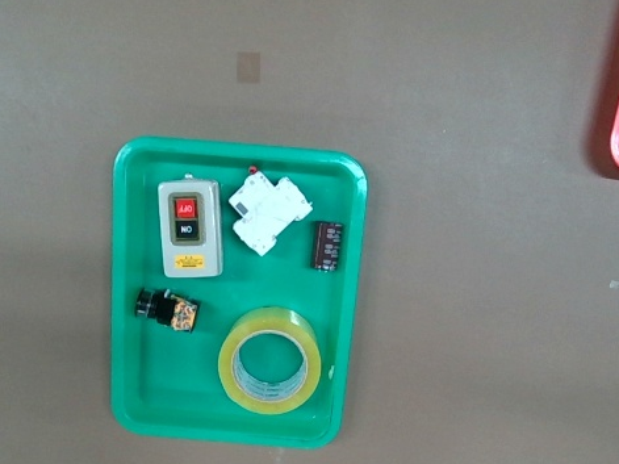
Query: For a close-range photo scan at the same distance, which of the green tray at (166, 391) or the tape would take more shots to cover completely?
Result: The green tray
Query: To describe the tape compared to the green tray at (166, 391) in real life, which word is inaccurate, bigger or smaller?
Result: Bigger
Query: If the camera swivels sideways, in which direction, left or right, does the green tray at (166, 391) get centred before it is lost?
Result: Left
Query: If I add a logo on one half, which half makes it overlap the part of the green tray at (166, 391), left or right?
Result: Left
